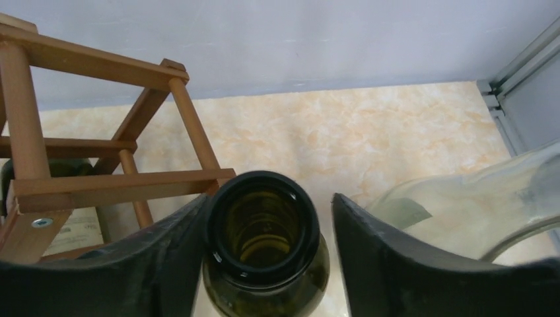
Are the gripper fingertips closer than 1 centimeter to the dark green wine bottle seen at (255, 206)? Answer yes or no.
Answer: No
